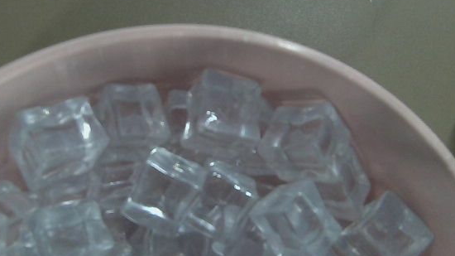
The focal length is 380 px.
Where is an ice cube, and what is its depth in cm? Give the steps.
Pixel: (169, 182)
Endpoints: (148, 227), (181, 156)
Size in pixels = sqrt((181 - 148)^2 + (227 - 156)^2) = 78 px
Physical size: about 2.9 cm
Depth = focal length * physical size / size in pixels = 380 * 2.9 / 78 = 14.1 cm
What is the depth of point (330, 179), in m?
0.14
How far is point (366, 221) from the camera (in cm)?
14.1
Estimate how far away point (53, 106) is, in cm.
12.0
